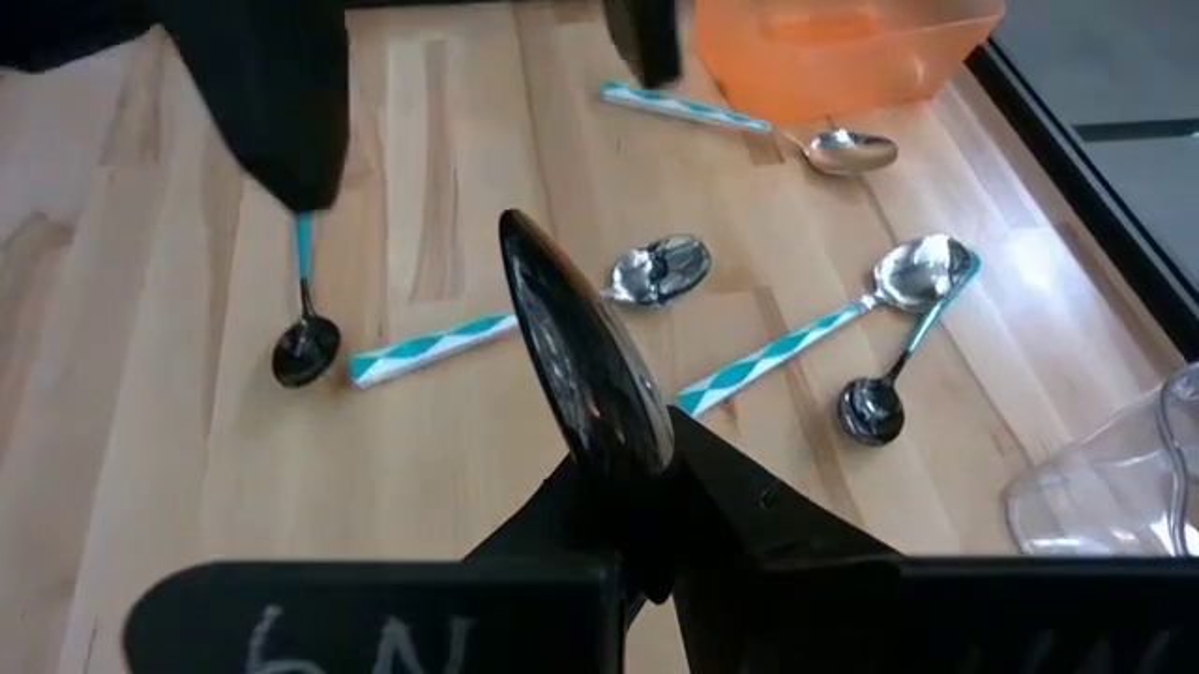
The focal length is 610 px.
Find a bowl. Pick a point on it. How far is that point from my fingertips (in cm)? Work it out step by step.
Where the fingertips would meet: at (655, 436), depth ≈ 10.9 cm
Bowl: at (825, 57), depth ≈ 39.2 cm
Ahead = object depth − fingertip depth = 39.2 − 10.9 = 28.3 cm
Right of the fingertips ≈ 13.8 cm
Down from the fingertips ≈ -19.7 cm
Total distance = √(ahead² + right² + down²) = √(28.3² + 13.8² + (-19.7)²) = 37.1 cm
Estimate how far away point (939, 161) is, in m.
0.423
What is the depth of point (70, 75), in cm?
41.9
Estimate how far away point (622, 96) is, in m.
0.429
